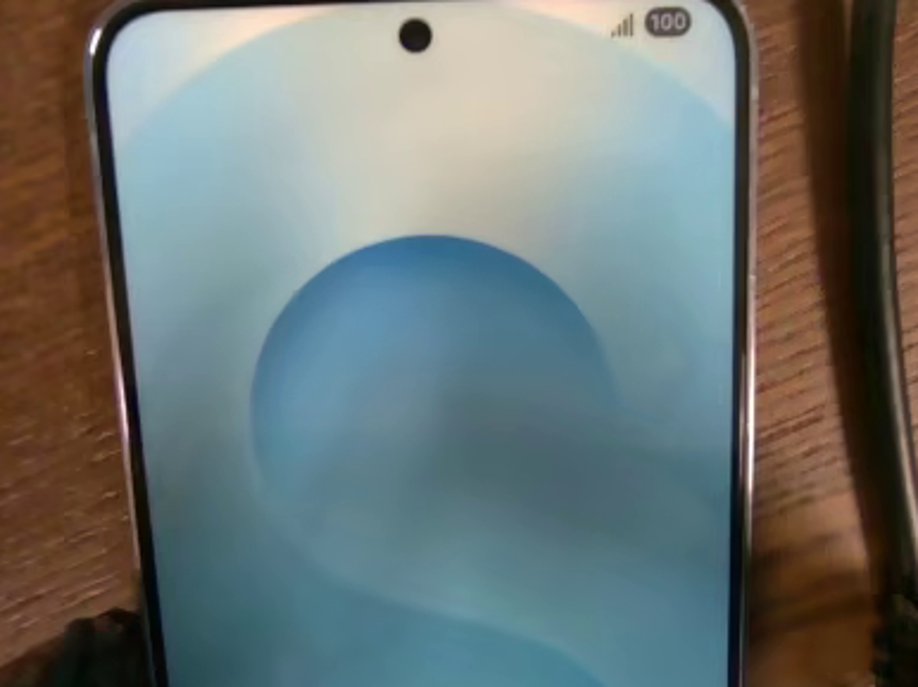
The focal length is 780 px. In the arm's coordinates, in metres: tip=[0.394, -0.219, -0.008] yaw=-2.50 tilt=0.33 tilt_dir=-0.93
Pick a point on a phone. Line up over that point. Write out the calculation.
Phone: at (426, 424)
Going straight down, the gripper lands at: (515, 646)
Error right in the image ≈ -0.010 m
Error up in the image ≈ 0.028 m
Image right, in the arm's axes = (cos(yaw), sin(yaw)) = (cos(-2.50), sin(-2.50)) = (-0.801, -0.598)
Image up, in the arm's axes = (-sin(yaw), cos(yaw)) = (0.598, -0.801)
Move = error right × image right + error up × image up = -0.010 × (-0.801, -0.598) + 0.028 × (0.598, -0.801) = (0.025, -0.016) m
Target = tip + move = (0.394, -0.219) + (0.025, -0.016) = (0.419, -0.235) m
Distance to move = √(0.025² + (-0.016)²) = 0.030 m
Lined up before moving (within 0.02 m)? 0.030 ≥ 0.02, so no
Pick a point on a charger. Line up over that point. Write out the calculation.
Charger: at (885, 305)
Going straight down, the gripper lands at: (515, 646)
Error right in the image ≈ 0.044 m
Error up in the image ≈ 0.042 m
Image right, in the arm's axes = (cos(yaw), sin(yaw)) = (cos(-2.50), sin(-2.50)) = (-0.801, -0.598)
Image up, in the arm's axes = (-sin(yaw), cos(yaw)) = (0.598, -0.801)
Move = error right × image right + error up × image up = 0.044 × (-0.801, -0.598) + 0.042 × (0.598, -0.801) = (-0.010, -0.060) m
Target = tip + move = (0.394, -0.219) + (-0.010, -0.060) = (0.384, -0.279) m
Distance to move = √((-0.010)² + (-0.060)²) = 0.061 m
Lined up before moving (within 0.02 m)? 0.061 ≥ 0.02, so no
